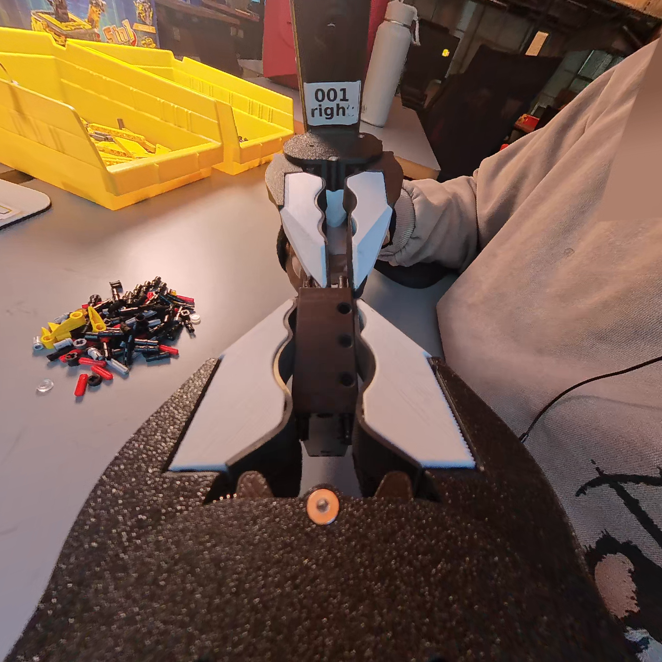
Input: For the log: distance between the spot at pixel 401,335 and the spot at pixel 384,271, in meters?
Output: 0.293 meters
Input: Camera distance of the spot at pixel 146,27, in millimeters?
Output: 510 millimeters
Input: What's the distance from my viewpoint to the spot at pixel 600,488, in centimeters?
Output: 15.6 centimeters
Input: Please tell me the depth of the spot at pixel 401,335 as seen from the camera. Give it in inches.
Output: 4.2 inches
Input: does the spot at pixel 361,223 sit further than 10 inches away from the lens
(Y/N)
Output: N
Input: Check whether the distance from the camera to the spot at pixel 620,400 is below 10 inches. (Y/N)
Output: Y
